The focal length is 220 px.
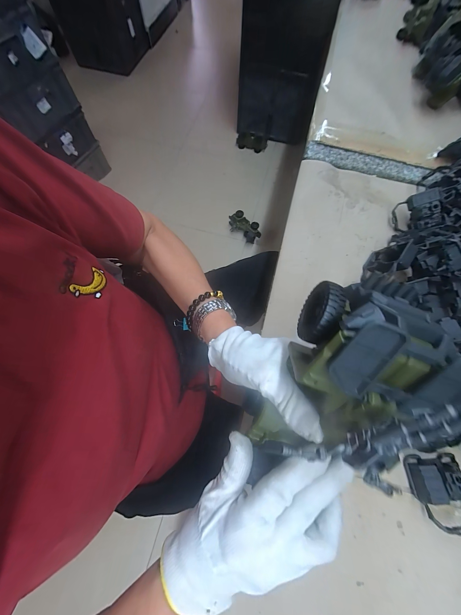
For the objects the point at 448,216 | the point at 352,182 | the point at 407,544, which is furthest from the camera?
the point at 352,182

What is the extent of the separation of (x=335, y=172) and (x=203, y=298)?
0.438 meters

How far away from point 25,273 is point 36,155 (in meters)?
0.100

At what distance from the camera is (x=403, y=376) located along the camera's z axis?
0.119 m

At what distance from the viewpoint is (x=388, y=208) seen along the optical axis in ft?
1.456

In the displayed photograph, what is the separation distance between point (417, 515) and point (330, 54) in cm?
105.5

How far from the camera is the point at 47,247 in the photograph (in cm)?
16.7

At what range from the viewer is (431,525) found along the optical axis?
27.1 cm

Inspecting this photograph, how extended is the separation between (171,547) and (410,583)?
0.288 meters

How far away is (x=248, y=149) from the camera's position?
147.2cm

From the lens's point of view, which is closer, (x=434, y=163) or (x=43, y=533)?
(x=43, y=533)

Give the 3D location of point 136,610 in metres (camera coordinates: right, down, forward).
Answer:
(-0.074, 0.238, 0.176)

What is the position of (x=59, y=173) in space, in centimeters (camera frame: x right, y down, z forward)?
(-14.6, -11.4, 19.0)

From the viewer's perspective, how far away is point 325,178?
462mm

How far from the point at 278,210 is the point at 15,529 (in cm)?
174.5

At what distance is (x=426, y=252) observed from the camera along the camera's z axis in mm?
336

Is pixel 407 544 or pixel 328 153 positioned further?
pixel 328 153

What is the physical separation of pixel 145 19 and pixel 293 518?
231.6 centimetres

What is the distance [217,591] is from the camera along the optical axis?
6.56 inches

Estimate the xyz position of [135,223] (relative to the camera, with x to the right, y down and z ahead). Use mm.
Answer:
(-112, -99, 263)

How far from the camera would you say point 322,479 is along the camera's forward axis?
161 mm

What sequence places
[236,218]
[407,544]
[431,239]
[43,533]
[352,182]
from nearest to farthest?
[43,533]
[407,544]
[431,239]
[352,182]
[236,218]

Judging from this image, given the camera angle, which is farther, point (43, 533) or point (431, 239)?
point (431, 239)
